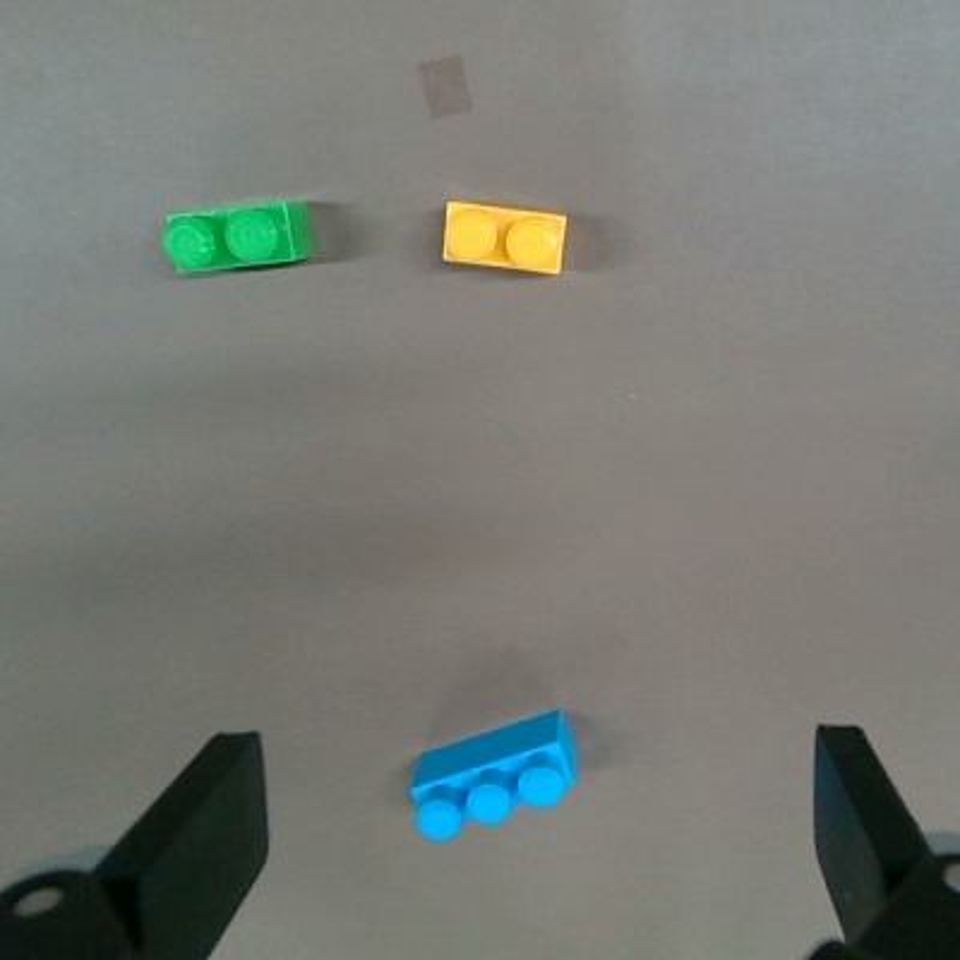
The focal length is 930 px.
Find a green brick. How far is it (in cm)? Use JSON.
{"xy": [246, 234], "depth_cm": 46.9}
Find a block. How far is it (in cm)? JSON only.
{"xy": [481, 778], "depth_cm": 54.8}
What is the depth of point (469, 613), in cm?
57.4
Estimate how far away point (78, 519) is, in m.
0.555
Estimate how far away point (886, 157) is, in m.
0.523
